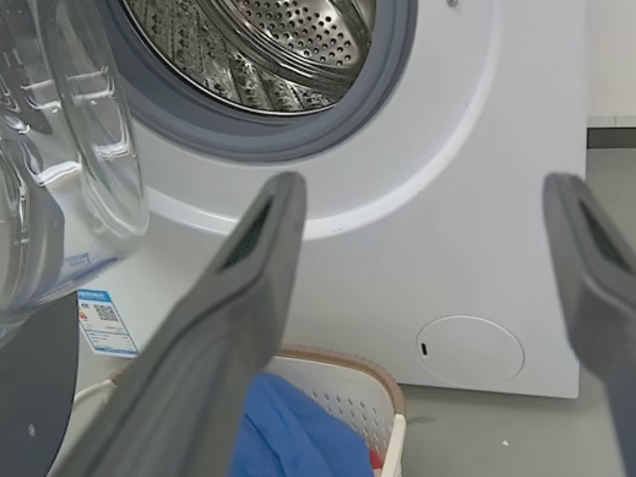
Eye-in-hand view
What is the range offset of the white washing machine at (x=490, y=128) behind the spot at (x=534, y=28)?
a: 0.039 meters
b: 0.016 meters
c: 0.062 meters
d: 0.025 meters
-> c
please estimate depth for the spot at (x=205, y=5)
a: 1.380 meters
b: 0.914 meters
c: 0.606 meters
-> b
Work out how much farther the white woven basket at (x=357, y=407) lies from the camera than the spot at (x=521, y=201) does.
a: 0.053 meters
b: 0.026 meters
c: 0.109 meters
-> c
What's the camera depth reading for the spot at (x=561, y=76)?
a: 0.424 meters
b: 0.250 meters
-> a
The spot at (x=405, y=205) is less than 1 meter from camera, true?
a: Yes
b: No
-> a
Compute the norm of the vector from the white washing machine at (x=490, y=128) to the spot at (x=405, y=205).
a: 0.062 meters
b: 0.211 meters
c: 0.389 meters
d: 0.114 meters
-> d
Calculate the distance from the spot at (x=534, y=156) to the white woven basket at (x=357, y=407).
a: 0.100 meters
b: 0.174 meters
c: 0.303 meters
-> c
